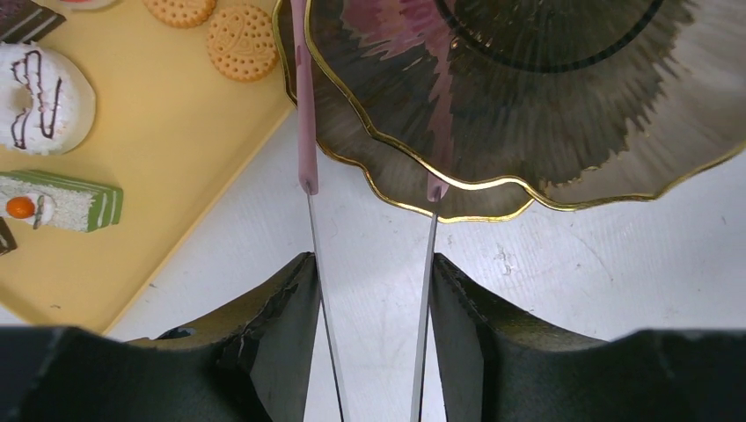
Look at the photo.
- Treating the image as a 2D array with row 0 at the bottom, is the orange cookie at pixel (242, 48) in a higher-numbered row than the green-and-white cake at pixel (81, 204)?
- yes
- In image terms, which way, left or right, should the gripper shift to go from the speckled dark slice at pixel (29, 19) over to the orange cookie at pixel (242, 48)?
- right
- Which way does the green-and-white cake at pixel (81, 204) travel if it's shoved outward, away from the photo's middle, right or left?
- left
